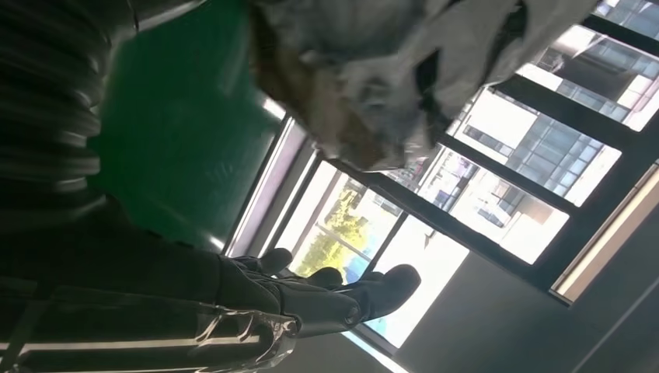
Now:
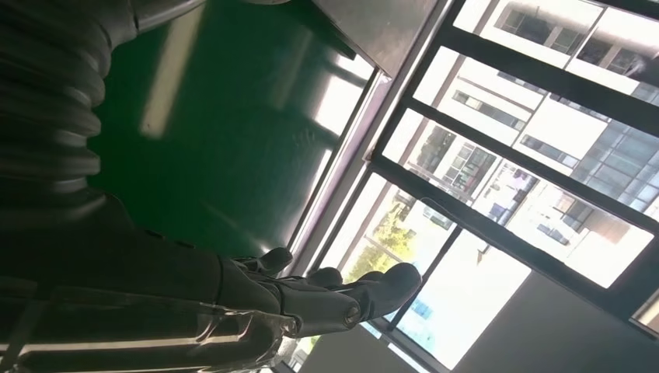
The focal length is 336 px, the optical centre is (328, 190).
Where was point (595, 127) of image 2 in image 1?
[527, 119]
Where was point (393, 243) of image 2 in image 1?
[346, 230]
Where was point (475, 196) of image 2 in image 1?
[422, 183]
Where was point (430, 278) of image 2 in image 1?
[379, 262]
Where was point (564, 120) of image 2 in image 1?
[501, 112]
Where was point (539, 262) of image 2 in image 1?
[477, 244]
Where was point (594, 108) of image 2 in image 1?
[524, 102]
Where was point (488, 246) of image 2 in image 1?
[434, 231]
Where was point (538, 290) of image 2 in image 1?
[475, 268]
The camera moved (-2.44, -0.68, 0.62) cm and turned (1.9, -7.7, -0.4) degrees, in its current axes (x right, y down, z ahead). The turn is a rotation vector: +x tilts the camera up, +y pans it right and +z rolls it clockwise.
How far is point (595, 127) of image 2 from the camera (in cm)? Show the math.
Same point in image 1: (527, 119)
Lens distortion: small
Corrected for the turn = (527, 119) rotated by (-1.9, 7.7, 0.4) degrees = (593, 126)
Disparity in x = 593 − 595 = -2 px, too small to triangulate
Depth by eye ≈ 207.0 cm
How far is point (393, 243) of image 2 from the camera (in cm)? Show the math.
Same point in image 1: (346, 230)
Lens distortion: small
Corrected for the turn = (346, 230) rotated by (-1.9, 7.7, 0.4) degrees = (392, 242)
Disparity in x = 392 − 393 = -1 px, too small to triangulate
Depth by eye ≈ 270.8 cm
